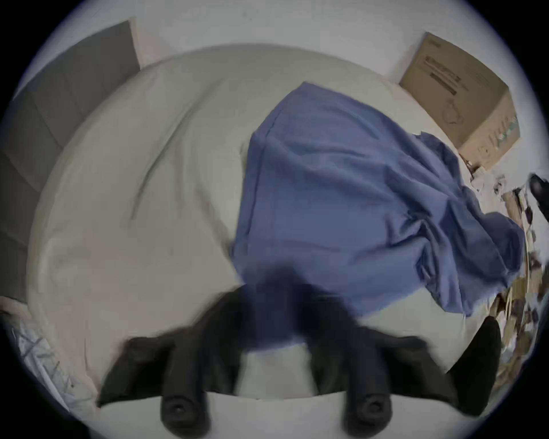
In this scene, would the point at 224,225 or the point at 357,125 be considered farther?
the point at 357,125

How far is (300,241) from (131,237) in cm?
15.8

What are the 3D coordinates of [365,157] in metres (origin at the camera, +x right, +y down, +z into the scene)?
(0.112, -0.077, 0.172)

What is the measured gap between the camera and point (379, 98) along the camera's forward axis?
1.022 feet

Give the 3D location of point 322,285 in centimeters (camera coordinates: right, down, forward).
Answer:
(3.8, 5.2, 11.8)

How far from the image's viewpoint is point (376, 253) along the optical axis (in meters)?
0.130

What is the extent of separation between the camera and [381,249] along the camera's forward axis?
132 mm

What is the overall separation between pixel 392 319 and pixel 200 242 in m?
0.189

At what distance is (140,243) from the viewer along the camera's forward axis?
11.6 centimetres

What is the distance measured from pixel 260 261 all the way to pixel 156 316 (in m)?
0.101

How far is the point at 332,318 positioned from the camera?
0.069 m

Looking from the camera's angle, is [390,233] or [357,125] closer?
[390,233]

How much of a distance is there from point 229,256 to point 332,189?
111 millimetres

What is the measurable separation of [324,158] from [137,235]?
20.4 centimetres

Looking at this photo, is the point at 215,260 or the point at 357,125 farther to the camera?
the point at 357,125

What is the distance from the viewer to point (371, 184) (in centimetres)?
15.7

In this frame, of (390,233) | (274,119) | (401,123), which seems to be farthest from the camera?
(401,123)

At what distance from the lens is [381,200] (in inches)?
6.02

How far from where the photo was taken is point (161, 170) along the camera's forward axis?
0.147 meters

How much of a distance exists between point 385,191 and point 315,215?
10.1 centimetres

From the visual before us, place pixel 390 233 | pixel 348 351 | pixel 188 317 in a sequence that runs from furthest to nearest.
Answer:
pixel 390 233 > pixel 188 317 > pixel 348 351

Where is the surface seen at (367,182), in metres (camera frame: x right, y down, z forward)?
(0.101, -0.042, 0.157)

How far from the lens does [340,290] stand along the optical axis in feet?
0.391
